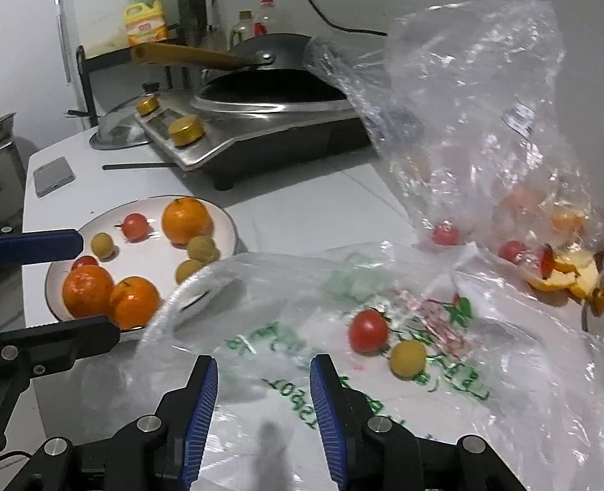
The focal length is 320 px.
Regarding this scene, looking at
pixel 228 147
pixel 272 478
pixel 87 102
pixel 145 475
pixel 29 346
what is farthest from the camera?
pixel 87 102

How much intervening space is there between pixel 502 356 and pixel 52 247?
27.5 centimetres

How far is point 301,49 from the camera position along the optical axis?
47.1cm

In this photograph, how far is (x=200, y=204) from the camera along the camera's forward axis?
28.1 cm

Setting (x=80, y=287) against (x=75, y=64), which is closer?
(x=80, y=287)

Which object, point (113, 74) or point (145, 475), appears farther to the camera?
point (113, 74)

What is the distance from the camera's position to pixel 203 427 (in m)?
0.082

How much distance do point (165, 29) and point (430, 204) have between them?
1077 millimetres

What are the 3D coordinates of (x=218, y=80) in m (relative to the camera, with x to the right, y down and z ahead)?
(-0.135, -0.291, 0.495)

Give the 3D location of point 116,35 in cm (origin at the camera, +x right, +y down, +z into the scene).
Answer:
(-62.5, -79.1, 83.1)

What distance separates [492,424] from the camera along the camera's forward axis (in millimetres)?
161

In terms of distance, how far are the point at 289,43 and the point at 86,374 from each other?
0.550 metres

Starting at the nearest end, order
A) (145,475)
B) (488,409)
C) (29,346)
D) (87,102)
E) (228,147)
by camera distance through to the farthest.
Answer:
(145,475), (29,346), (488,409), (228,147), (87,102)

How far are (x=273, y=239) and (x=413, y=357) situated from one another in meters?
0.175

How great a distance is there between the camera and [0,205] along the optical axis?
110.0 cm

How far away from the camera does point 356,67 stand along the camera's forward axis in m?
0.419

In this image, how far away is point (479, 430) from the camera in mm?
161

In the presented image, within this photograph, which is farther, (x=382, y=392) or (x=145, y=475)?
(x=382, y=392)

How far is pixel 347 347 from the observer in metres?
0.215

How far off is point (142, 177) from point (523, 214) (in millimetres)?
479

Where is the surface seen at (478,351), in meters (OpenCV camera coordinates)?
(0.119, 0.065, 0.180)

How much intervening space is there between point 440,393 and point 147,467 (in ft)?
0.627

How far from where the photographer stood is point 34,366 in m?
0.077
